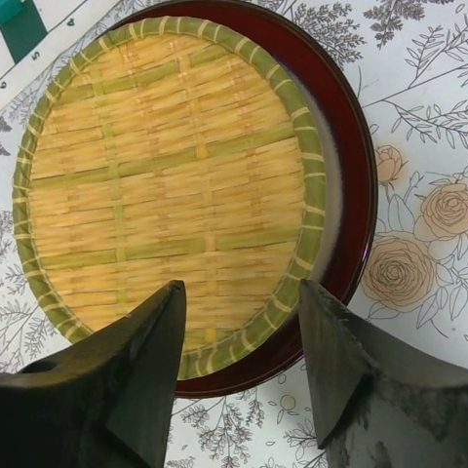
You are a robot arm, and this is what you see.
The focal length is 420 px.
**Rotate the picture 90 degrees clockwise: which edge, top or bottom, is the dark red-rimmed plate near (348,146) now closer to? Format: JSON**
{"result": "bottom"}

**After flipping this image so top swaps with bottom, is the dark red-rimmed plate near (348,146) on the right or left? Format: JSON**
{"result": "right"}

